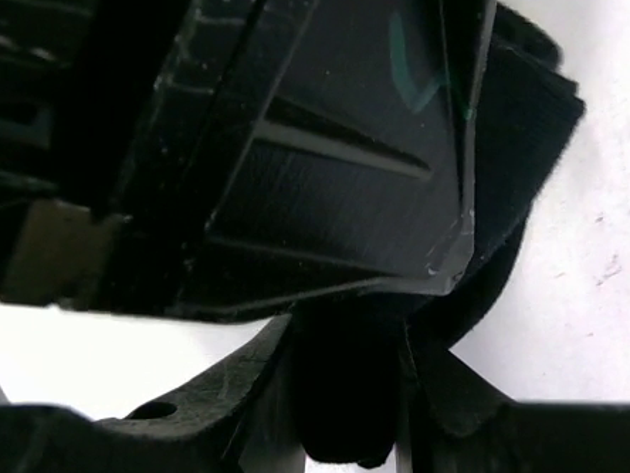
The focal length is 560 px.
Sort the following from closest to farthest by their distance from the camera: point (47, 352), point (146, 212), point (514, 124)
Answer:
1. point (146, 212)
2. point (514, 124)
3. point (47, 352)

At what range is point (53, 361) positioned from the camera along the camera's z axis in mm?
188

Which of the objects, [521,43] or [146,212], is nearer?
[146,212]

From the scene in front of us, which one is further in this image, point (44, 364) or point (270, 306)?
point (44, 364)

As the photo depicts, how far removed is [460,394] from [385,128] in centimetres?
4.0

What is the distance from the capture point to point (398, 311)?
0.122 m

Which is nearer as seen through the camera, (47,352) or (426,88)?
(426,88)

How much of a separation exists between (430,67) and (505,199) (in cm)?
4.1

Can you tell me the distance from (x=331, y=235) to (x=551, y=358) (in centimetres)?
10.9

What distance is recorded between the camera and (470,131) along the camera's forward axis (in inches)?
3.69

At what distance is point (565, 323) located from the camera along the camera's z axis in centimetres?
15.1

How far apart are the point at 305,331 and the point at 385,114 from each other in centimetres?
6.1

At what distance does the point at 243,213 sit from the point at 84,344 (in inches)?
5.51

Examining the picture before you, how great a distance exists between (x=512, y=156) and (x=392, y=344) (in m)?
0.048

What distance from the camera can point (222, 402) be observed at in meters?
0.080

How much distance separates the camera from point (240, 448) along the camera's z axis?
71 mm

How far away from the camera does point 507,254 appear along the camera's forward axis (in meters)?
0.140

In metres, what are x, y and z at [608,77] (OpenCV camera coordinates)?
(0.070, -0.038, 0.127)

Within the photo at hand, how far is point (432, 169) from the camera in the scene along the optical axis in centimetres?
9.1

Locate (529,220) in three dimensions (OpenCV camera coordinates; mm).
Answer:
(57, -4, 143)

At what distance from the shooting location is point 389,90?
77 millimetres

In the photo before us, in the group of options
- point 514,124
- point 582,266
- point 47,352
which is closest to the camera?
point 514,124

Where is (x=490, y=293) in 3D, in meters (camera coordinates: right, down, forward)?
(0.047, 0.015, 0.146)
